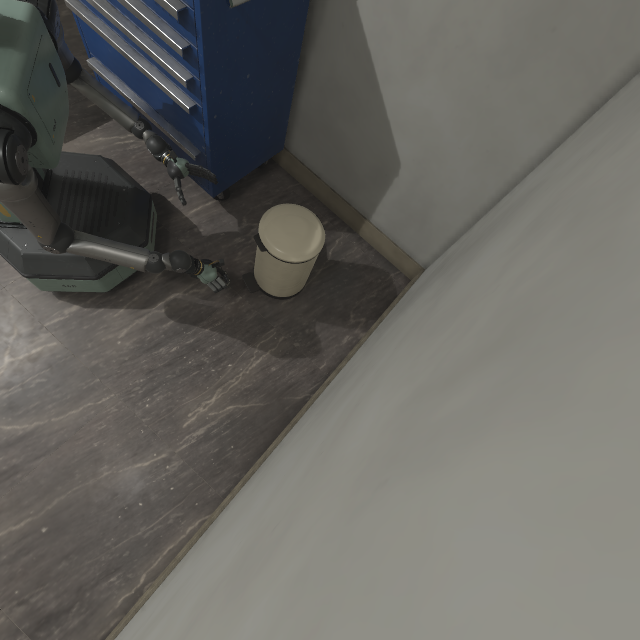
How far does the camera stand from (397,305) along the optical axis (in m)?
1.512

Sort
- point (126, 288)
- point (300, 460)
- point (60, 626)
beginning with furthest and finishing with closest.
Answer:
point (126, 288), point (60, 626), point (300, 460)

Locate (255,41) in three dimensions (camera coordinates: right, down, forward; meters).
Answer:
(-0.201, -0.869, 1.105)

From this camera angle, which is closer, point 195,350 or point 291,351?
point 195,350

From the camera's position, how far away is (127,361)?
1366 mm

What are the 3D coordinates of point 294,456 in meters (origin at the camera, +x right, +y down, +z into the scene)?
(-0.057, 0.304, 0.790)

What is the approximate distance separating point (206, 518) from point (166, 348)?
2.119 ft

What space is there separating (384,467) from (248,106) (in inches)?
54.27

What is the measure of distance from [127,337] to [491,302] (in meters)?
1.369

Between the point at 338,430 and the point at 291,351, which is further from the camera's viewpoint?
the point at 291,351

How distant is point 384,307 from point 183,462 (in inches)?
42.61

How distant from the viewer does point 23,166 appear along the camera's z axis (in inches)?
31.46

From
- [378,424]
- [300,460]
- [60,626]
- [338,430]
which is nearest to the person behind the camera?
[378,424]

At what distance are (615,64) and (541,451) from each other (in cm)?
109.5

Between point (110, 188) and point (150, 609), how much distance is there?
1.327 metres

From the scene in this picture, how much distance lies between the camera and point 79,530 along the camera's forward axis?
116.0 cm

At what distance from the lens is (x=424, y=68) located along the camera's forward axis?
109.9 cm

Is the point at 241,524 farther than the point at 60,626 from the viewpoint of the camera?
No

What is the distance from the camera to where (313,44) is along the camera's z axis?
4.212 feet

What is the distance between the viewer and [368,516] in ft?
0.914

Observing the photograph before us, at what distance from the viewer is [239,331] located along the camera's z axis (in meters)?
1.508

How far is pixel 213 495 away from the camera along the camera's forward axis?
128.2 centimetres

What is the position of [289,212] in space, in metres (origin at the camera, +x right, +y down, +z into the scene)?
(-0.113, -0.398, 1.310)
